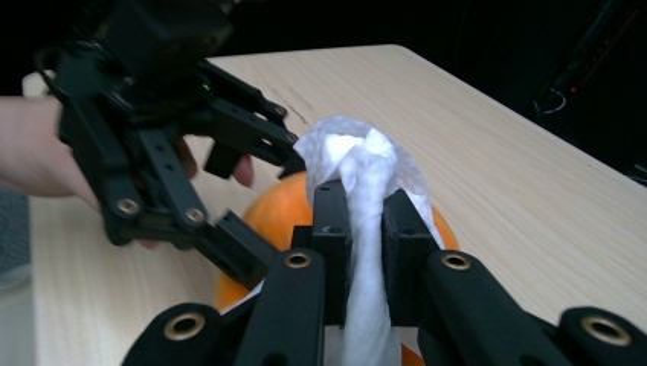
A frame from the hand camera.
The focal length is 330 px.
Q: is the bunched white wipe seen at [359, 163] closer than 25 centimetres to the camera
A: yep
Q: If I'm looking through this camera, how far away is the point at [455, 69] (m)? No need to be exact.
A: 1.52 metres.
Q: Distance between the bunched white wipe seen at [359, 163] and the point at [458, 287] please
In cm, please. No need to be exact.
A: Around 5 centimetres, point to point.
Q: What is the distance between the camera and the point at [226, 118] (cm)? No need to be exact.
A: The point at [226, 118] sits about 17 centimetres away.
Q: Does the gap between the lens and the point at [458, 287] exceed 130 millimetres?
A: nope
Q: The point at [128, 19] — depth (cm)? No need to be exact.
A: It's 13 centimetres away.
